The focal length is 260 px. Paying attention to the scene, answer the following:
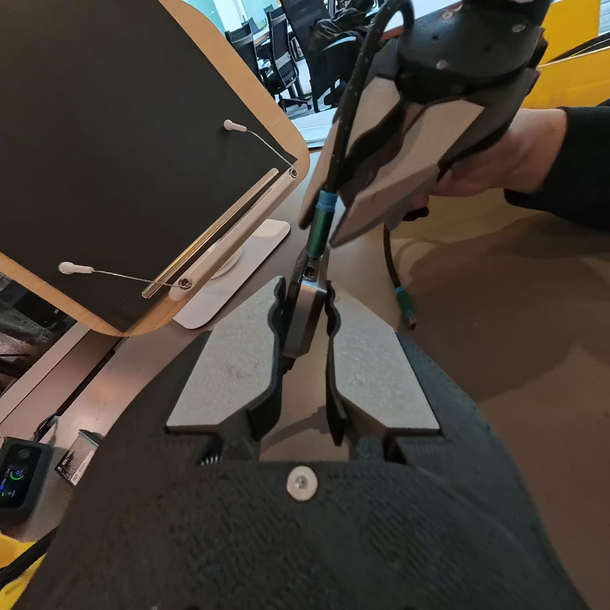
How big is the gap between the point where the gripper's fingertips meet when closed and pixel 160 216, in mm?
189

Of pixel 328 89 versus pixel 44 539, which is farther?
pixel 328 89

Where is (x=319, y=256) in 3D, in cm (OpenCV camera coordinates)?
(0.8, -2.6, 13.7)

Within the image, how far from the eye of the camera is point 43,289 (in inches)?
8.16

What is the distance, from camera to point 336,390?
0.239 feet

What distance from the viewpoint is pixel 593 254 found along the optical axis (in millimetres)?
221

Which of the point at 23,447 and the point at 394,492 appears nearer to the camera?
the point at 394,492

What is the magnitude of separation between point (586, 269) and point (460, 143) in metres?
0.19

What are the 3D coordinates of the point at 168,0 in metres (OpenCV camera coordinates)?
(-0.150, -0.334, 0.281)

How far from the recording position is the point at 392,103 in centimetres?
14.5

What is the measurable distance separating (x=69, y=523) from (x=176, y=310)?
22.7 cm

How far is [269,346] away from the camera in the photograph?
8.8cm

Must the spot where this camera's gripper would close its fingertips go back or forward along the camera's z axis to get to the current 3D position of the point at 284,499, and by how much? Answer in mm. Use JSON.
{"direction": "back", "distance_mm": 105}

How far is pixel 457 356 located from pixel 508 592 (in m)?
0.19

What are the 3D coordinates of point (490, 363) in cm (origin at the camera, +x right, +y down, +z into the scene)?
(14.3, 4.5, 19.7)

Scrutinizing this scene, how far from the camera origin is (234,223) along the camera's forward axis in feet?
0.94

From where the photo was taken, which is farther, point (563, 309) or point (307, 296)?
point (563, 309)

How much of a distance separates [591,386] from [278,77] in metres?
4.05

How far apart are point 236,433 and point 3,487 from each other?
0.35 metres

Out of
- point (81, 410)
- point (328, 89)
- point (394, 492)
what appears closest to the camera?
point (394, 492)

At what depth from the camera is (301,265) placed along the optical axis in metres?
0.13

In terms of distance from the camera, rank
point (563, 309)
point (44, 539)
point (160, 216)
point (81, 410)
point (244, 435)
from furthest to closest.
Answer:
1. point (81, 410)
2. point (160, 216)
3. point (563, 309)
4. point (44, 539)
5. point (244, 435)

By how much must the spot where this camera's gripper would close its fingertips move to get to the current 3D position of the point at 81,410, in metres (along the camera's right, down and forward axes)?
(-0.280, 0.148, 0.169)

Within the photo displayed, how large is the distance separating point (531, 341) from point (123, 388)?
0.43 meters

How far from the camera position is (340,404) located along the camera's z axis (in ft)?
0.23

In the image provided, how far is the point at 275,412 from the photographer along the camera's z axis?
0.253 feet

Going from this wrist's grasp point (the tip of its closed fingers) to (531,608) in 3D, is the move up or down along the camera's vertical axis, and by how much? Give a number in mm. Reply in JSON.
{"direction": "down", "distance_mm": 58}
